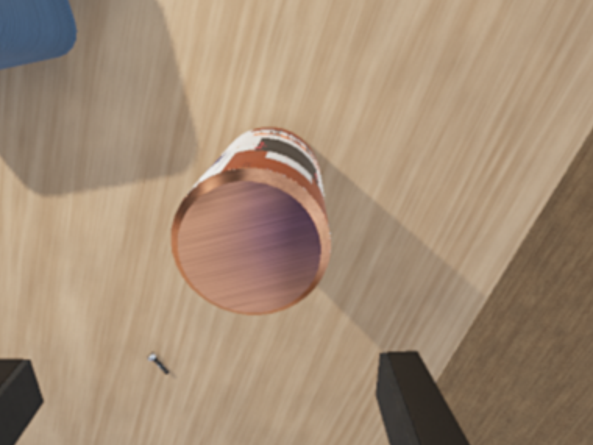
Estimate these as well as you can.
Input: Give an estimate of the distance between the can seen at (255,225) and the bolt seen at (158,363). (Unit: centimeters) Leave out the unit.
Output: 22.5
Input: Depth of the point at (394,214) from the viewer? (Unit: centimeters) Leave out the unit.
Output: 28.7
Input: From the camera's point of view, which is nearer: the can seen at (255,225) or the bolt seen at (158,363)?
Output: can
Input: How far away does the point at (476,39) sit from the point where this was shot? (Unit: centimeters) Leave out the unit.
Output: 24.8
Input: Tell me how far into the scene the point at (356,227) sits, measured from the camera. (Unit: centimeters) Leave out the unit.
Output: 29.1
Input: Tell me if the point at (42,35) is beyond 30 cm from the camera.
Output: No
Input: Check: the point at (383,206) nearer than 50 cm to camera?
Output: Yes
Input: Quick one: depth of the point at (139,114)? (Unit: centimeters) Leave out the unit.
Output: 26.5
